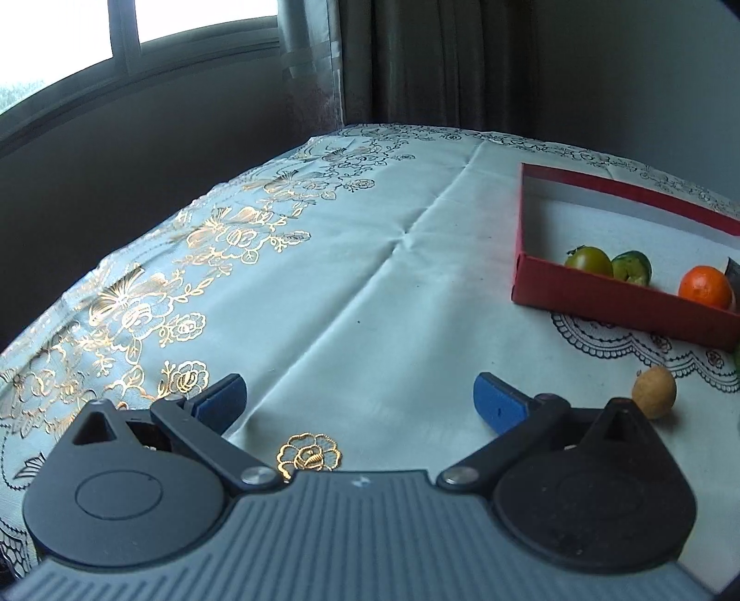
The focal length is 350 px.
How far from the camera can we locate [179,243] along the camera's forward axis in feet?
0.975

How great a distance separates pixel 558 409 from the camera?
0.275 feet

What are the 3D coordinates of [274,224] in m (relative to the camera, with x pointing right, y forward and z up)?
(-0.078, 0.305, 0.063)

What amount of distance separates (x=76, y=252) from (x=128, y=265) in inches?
21.42

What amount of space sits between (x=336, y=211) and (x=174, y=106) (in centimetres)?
58.7

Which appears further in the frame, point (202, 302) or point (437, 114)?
point (437, 114)

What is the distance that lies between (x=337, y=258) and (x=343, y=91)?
0.542 m

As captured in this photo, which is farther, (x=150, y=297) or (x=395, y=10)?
(x=395, y=10)

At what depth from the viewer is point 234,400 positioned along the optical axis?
0.417 feet

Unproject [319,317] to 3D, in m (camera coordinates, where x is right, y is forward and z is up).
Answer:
(-0.024, 0.201, -0.014)

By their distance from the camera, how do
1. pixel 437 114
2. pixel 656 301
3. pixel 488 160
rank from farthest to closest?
pixel 437 114, pixel 488 160, pixel 656 301

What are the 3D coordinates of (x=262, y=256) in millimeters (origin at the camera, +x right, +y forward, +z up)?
(-77, 261, 29)

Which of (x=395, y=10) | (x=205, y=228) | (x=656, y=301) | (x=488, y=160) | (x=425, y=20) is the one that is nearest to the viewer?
(x=656, y=301)

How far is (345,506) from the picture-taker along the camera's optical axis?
0.053 m

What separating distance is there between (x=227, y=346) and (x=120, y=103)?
2.319 feet

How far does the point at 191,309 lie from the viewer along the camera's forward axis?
0.215 m

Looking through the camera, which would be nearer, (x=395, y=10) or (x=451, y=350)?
(x=451, y=350)

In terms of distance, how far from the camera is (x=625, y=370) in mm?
146

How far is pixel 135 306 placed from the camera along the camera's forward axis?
223 mm

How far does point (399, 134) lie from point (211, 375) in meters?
0.496

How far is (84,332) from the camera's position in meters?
0.202

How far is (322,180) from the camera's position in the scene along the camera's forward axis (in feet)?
1.256

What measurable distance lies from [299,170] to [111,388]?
1.139ft
